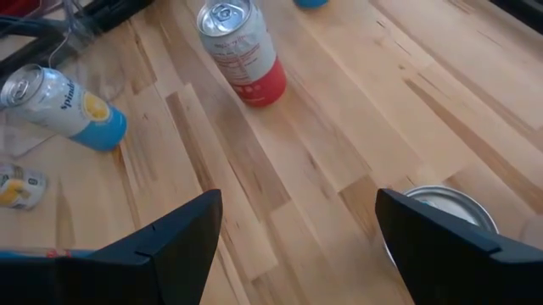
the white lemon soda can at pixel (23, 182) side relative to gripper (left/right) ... Left.
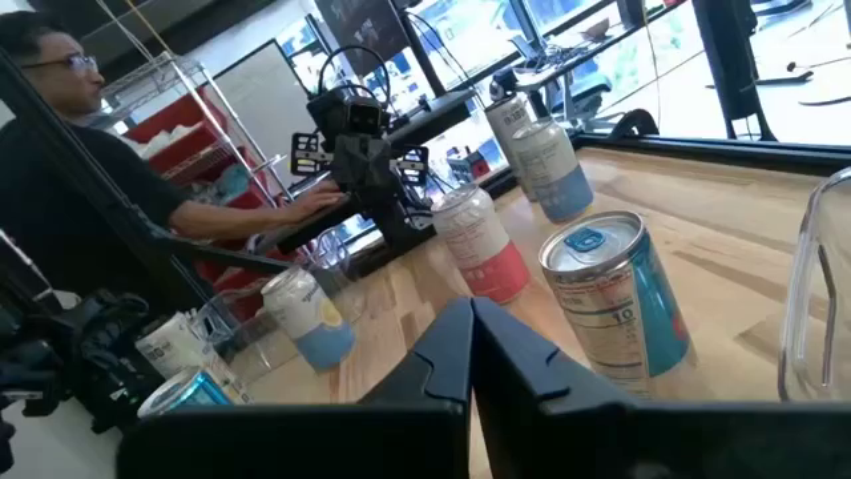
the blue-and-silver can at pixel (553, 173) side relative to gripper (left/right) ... Right.
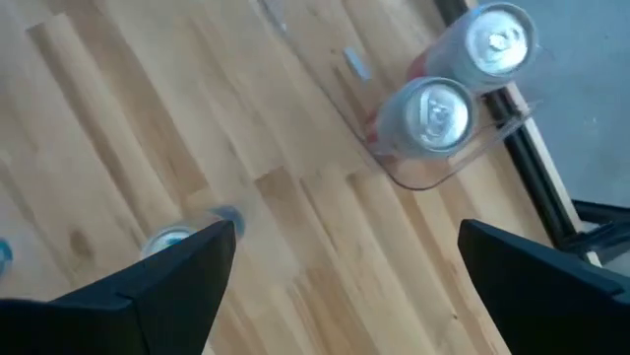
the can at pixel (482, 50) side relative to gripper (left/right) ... Right.
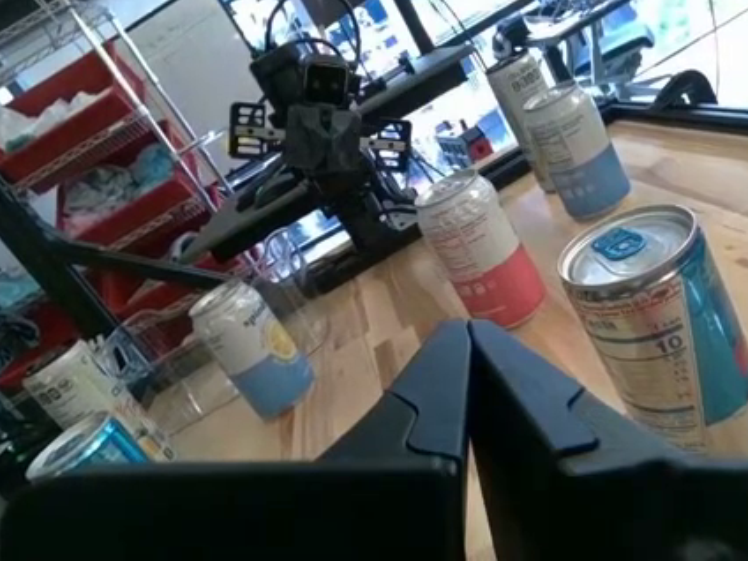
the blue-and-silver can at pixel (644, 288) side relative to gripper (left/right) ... Right.
